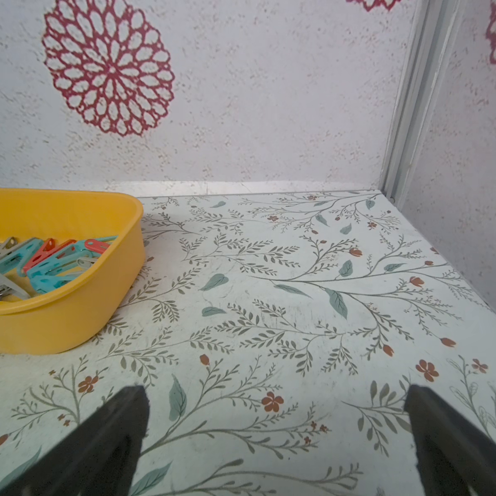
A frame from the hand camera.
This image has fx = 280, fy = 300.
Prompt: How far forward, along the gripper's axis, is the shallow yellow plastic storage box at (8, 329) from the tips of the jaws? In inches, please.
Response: 3.6 inches.

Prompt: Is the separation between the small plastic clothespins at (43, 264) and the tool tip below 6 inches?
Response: No.

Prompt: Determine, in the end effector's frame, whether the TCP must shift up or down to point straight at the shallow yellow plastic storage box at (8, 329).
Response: Down.

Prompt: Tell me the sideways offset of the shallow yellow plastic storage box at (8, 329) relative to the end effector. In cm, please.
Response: Left by 19.4 centimetres.

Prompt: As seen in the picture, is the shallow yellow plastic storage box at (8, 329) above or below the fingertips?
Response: Above.

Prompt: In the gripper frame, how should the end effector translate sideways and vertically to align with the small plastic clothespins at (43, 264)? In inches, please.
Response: Left by 9.9 inches, down by 2.5 inches.

